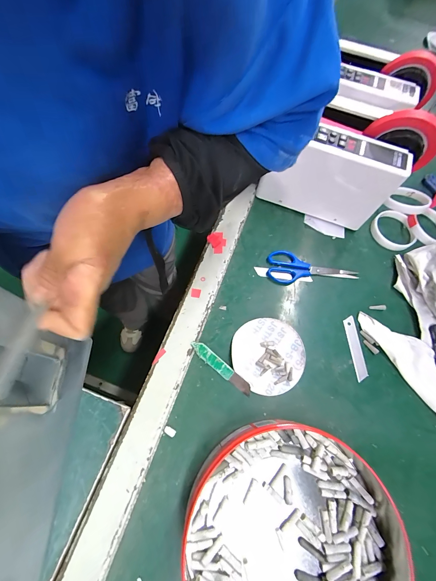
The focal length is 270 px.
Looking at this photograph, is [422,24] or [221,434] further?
[422,24]

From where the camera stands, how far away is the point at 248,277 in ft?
1.59

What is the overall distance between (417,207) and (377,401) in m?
0.39

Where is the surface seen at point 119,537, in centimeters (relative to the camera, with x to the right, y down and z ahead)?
(-12.2, 30.4, 32.8)

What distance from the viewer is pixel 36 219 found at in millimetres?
221

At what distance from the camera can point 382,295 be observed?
1.572 ft

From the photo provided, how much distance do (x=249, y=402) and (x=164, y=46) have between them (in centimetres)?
40.7

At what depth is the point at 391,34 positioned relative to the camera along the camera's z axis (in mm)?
834

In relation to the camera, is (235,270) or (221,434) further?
(235,270)

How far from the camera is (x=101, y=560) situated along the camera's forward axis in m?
0.32

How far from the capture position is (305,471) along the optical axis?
36.5 centimetres

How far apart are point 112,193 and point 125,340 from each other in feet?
3.21

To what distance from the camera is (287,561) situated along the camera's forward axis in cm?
33.3

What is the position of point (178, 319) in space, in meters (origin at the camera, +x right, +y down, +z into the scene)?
(-0.065, 0.046, 0.431)

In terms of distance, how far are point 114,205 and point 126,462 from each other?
33.3 centimetres

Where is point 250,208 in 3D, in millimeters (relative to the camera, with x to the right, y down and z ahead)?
(65, -166, 532)

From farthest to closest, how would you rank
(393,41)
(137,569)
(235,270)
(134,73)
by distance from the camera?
(393,41) → (235,270) → (137,569) → (134,73)

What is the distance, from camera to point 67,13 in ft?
0.45

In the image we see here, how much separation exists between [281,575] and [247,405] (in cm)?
19.2

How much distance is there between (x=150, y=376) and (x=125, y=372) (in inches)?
29.37

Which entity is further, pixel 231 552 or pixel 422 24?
pixel 422 24

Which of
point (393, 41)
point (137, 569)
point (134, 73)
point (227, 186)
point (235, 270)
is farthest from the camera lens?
point (393, 41)

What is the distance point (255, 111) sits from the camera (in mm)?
216
